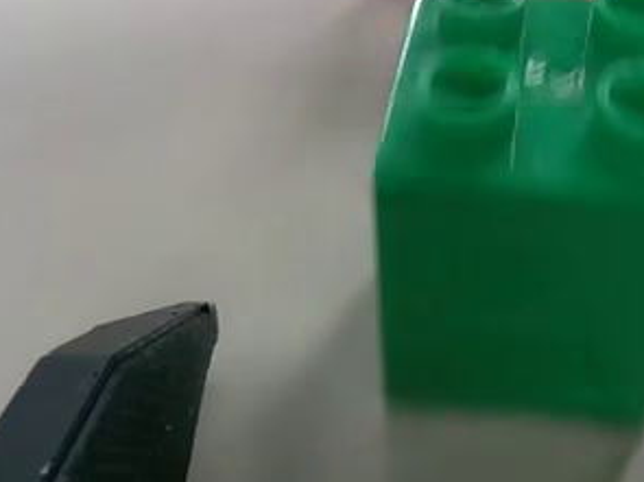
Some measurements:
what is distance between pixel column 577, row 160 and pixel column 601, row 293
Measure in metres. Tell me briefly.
Straight line: 0.014 m.

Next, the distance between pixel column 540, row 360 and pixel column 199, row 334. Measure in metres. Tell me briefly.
Approximately 0.038 m.

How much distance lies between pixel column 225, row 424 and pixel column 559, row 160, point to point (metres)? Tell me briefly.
Looks like 0.050 m.

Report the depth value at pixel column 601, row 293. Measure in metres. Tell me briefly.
Close to 0.082 m.

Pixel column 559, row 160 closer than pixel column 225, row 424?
yep

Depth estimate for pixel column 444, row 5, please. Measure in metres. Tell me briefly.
0.091 m.

